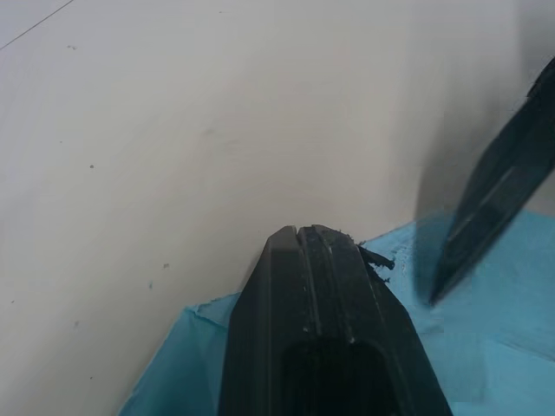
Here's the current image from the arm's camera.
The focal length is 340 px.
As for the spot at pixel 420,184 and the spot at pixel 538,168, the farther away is the spot at pixel 420,184.
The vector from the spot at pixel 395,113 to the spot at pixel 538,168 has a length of 53 mm.
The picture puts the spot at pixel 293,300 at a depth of 61 mm.
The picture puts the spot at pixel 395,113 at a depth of 122 mm.
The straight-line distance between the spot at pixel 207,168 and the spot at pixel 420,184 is 68 mm.
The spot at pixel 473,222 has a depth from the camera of 83 mm.
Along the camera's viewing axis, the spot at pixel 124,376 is 78 mm out.
